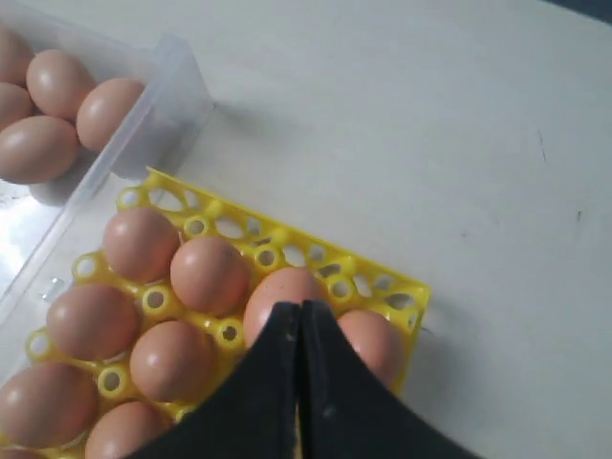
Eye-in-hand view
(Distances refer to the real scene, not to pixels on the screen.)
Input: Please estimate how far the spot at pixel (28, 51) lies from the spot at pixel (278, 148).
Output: about 7.6 in
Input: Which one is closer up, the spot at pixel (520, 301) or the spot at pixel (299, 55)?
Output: the spot at pixel (520, 301)
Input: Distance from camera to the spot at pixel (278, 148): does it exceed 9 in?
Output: yes
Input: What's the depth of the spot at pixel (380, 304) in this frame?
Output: about 11.2 in
